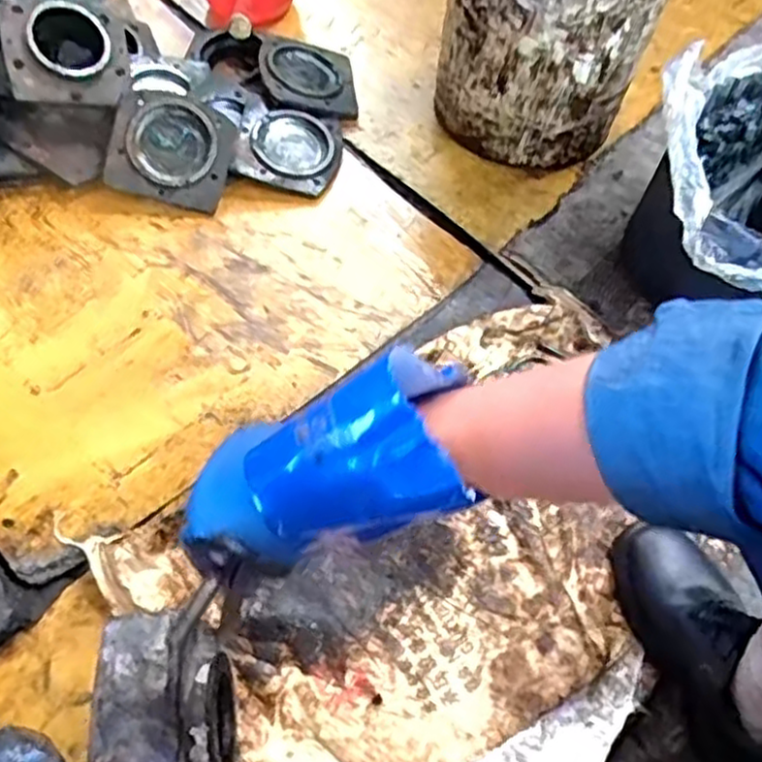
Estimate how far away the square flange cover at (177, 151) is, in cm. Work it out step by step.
Opposite edges: (111, 132), (230, 163)
Actual size: about 16.8 cm
Apparent size = sqrt((230 - 111)^2 + (163 - 132)^2) = 123 px
Focal length: about 720 px
Distance from the camera = focal length * actual size / apparent size = 720 * 16.8 / 123 = 98.3 cm
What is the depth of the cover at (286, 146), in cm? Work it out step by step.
Opposite edges: (239, 131), (339, 165)
Actual size: about 15.0 cm
Apparent size = sqrt((339 - 239)^2 + (165 - 131)^2) = 106 px
Distance from the camera = focal length * actual size / apparent size = 720 * 15.0 / 106 = 101.9 cm
